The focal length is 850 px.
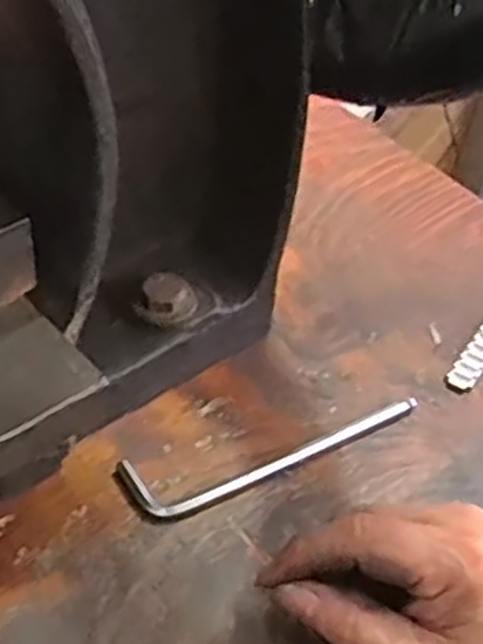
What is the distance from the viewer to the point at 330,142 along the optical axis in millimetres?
581

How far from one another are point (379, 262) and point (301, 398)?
121 millimetres

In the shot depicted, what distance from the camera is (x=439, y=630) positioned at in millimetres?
289

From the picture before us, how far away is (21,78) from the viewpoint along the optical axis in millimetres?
318

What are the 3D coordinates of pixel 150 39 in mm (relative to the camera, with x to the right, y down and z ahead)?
(-37, -109, 356)

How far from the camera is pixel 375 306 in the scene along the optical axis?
1.547 ft

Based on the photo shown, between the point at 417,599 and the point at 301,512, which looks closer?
the point at 417,599

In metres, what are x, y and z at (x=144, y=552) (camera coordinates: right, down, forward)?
(-0.040, 0.095, 0.341)

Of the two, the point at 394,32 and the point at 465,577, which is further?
the point at 394,32

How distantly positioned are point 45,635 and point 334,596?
0.111m

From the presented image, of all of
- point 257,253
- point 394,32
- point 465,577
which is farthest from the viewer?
point 257,253

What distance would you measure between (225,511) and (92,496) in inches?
2.29

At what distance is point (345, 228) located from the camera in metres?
0.523

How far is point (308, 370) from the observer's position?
0.429m

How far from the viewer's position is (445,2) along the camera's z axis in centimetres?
33.9

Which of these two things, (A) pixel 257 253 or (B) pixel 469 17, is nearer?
(B) pixel 469 17

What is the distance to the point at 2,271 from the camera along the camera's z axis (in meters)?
0.311

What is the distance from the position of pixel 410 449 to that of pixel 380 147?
0.247 m

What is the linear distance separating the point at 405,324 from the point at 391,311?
1.2 cm

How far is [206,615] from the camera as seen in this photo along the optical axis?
32.7cm

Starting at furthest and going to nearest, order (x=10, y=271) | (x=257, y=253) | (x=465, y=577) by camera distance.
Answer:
(x=257, y=253), (x=10, y=271), (x=465, y=577)

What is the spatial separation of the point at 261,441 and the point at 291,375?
46mm

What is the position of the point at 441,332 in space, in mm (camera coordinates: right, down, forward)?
(103, 8, 457)
